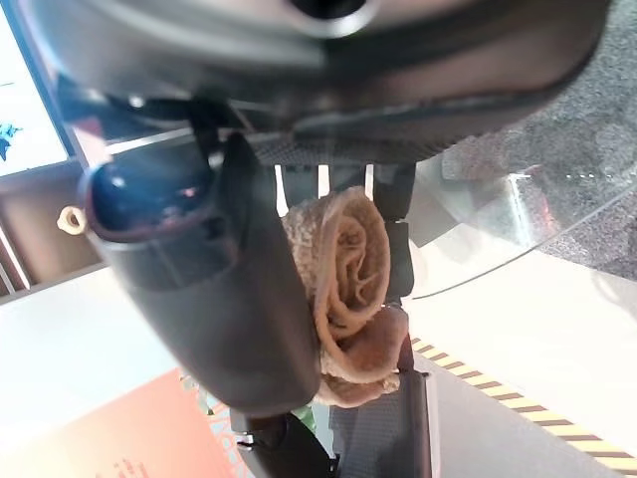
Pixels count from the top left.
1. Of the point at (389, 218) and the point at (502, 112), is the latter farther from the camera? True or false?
False.
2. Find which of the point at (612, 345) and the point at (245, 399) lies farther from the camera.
The point at (612, 345).
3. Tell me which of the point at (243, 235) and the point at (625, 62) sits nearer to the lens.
The point at (243, 235).
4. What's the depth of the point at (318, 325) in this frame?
8.9 centimeters.
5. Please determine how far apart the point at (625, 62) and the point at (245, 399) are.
68.0 centimeters.
